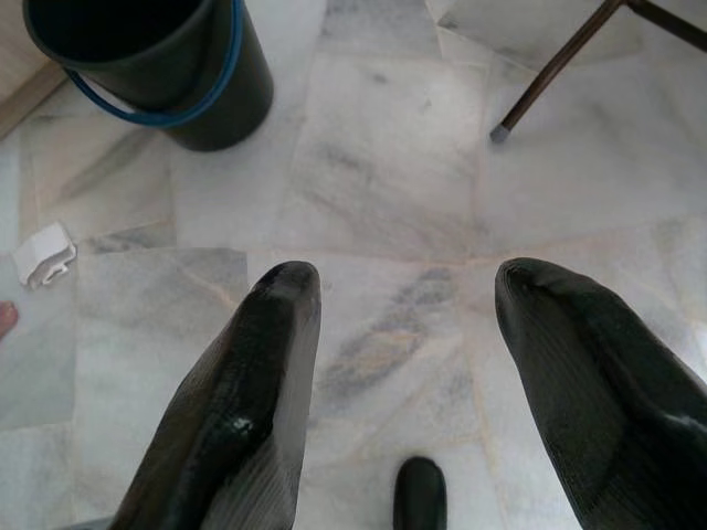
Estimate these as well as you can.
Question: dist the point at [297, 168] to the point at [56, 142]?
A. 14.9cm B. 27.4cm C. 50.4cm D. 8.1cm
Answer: C.

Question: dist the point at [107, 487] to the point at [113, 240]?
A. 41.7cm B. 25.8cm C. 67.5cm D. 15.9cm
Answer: A.

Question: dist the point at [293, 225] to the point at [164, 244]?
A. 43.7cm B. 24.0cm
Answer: B.

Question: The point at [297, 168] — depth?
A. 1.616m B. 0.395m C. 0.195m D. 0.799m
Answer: D.

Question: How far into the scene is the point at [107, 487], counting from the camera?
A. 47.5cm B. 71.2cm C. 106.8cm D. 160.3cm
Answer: B.

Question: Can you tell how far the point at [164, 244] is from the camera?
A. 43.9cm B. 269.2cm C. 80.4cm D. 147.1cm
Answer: C.

